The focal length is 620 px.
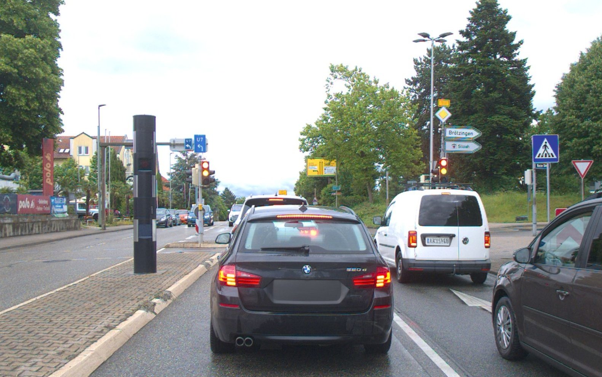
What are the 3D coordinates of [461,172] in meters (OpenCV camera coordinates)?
(16.23, -1.49, 62.35)

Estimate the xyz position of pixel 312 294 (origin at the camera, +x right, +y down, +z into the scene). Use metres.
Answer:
(0.10, 0.89, 5.43)

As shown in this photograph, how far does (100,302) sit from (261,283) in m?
3.97

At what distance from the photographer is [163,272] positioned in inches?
482

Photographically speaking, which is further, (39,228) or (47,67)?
(47,67)

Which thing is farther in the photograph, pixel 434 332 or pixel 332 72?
pixel 332 72

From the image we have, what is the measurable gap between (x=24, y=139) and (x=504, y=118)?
133 feet

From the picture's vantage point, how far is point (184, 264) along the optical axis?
14.2 metres

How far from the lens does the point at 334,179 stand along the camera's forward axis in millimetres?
66165

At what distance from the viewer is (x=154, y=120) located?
12.3 metres

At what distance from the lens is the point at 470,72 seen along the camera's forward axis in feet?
203

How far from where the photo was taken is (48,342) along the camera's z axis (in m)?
6.13

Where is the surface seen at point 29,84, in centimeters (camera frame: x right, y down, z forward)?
(-1701, -617, 3840)

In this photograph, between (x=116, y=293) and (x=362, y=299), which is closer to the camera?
(x=362, y=299)

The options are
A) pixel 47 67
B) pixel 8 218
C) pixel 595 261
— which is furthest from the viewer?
pixel 47 67

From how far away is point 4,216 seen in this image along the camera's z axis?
98.4 feet

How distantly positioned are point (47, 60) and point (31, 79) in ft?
13.5

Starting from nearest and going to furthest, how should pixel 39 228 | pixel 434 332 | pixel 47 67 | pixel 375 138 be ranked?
pixel 434 332
pixel 39 228
pixel 47 67
pixel 375 138

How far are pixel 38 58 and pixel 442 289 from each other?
32432 millimetres

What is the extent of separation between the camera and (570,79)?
5465 centimetres

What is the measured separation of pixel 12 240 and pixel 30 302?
20629mm

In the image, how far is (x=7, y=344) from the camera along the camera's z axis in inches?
235

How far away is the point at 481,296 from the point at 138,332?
6.16 meters
